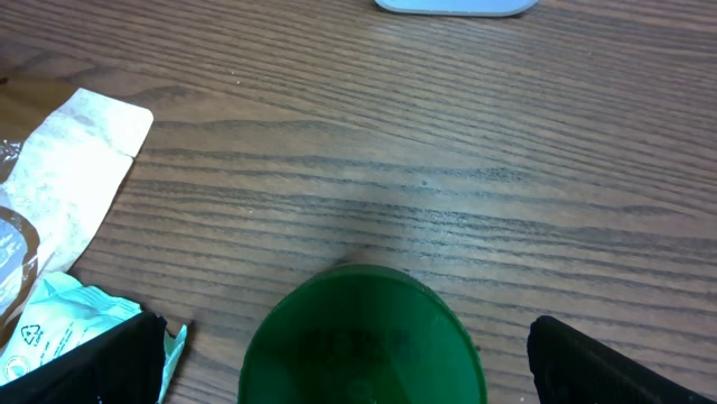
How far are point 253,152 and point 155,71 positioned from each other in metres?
0.075

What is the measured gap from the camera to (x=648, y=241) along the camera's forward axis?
17.6cm

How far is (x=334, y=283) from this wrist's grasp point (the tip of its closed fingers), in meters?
0.014

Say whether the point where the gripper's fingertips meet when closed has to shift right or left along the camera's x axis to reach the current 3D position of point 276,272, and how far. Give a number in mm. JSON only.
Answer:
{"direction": "left", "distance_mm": 40}

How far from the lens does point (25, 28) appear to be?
8.20 inches

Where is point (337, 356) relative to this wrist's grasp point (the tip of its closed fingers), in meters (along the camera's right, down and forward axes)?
(-0.004, 0.006, 0.001)

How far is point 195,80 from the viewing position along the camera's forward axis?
199mm

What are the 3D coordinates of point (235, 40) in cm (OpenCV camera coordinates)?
(-6.7, -8.9, 20.2)

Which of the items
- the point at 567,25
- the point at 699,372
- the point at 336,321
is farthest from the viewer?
the point at 567,25

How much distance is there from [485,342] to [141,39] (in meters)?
0.245

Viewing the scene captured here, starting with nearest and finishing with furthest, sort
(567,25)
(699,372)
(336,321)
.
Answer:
(336,321), (699,372), (567,25)

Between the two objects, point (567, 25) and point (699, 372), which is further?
point (567, 25)

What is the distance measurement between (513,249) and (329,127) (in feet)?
0.366

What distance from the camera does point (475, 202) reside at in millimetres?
183

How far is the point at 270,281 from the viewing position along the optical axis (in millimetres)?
182

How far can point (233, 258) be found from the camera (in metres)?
0.184

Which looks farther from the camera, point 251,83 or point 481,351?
point 251,83

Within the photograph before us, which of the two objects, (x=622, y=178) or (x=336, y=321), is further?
(x=622, y=178)

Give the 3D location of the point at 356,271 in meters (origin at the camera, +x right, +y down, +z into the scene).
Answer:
(0.000, 0.020, 0.101)

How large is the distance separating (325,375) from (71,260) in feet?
0.537

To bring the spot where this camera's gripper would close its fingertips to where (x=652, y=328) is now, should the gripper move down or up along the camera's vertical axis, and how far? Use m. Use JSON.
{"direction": "down", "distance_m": 0.026}

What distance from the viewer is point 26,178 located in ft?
0.574

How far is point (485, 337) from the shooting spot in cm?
17.3

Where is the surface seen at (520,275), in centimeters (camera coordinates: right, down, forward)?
(8.1, 3.7, 17.7)

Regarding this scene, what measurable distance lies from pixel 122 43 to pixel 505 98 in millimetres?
215

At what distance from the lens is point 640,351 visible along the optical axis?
16.9 cm

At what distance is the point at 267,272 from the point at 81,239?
9.7cm
